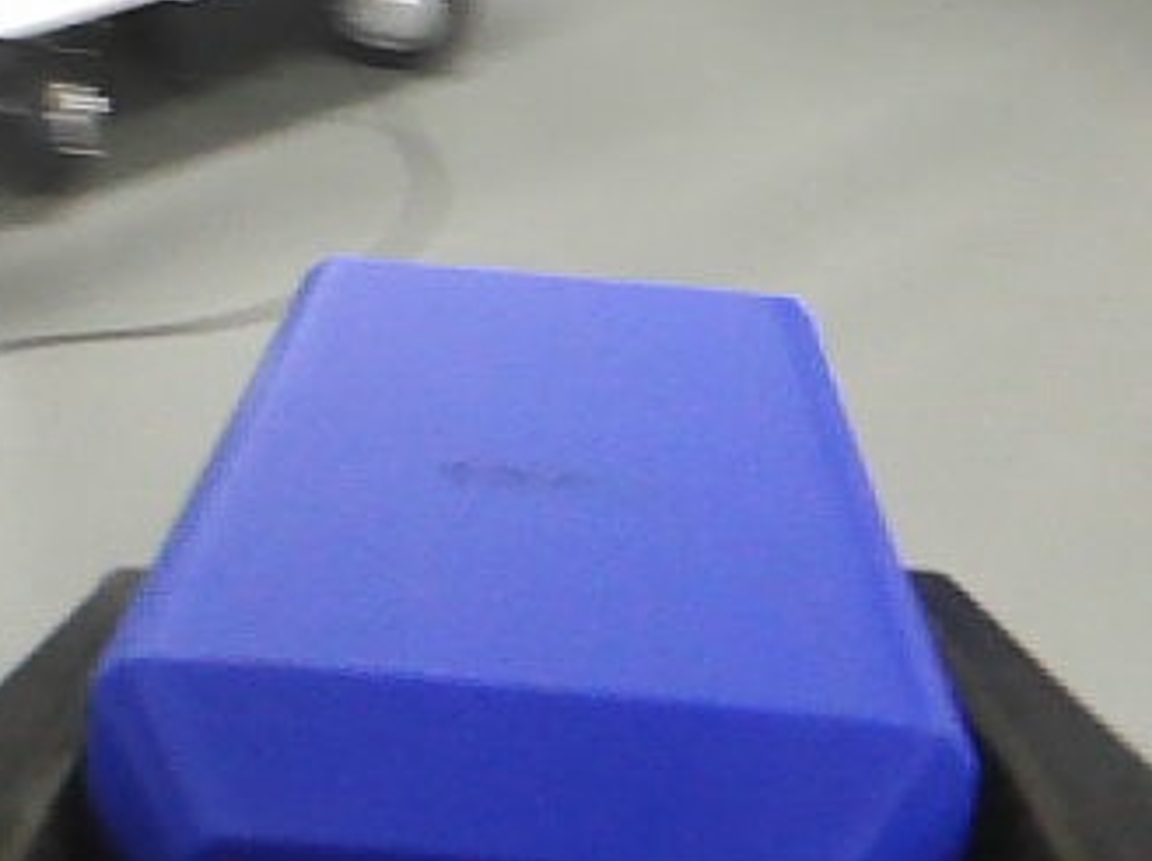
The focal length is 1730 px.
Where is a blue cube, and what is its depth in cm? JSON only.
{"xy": [530, 498], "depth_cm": 11.1}
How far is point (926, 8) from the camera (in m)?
2.540
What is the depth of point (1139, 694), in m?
1.457
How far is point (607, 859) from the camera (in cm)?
8.3
